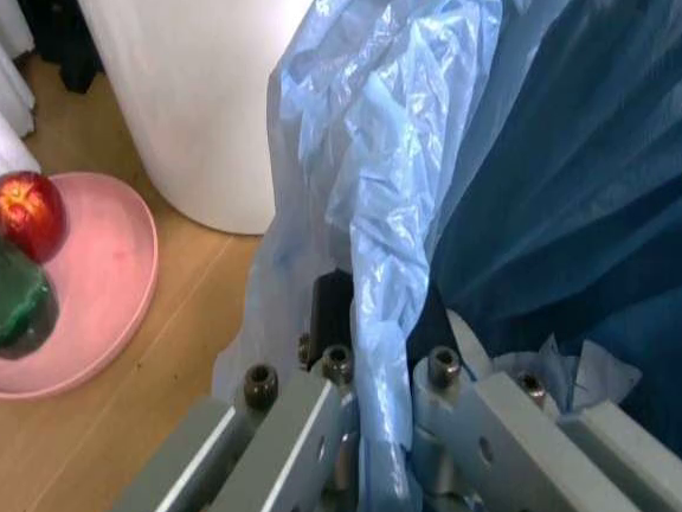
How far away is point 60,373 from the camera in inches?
14.48

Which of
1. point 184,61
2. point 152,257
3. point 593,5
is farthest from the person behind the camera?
point 152,257

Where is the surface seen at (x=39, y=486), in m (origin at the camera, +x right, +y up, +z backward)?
(-0.277, -0.159, -0.341)

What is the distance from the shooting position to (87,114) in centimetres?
52.9

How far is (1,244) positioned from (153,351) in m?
0.152

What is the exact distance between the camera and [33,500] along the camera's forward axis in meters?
0.336

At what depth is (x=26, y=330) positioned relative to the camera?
366 millimetres

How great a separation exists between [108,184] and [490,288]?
431mm

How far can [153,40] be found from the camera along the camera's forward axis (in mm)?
312

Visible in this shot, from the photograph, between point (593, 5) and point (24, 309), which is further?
point (24, 309)

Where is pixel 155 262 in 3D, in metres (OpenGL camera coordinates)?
(-0.205, -0.006, -0.419)

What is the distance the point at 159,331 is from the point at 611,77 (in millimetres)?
419

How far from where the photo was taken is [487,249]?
23.6 centimetres

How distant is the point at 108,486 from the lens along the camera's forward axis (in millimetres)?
347

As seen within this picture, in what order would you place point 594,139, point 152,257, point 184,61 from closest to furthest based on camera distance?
1. point 594,139
2. point 184,61
3. point 152,257

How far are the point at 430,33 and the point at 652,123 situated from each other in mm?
132

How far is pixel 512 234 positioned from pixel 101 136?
0.527m

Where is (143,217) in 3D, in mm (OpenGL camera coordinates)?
(-227, 33, -436)

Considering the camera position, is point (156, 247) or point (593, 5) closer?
point (593, 5)

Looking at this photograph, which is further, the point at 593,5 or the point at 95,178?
the point at 95,178

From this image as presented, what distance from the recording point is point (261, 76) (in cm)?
32.9

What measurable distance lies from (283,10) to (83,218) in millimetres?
317

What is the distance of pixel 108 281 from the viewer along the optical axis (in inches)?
16.24
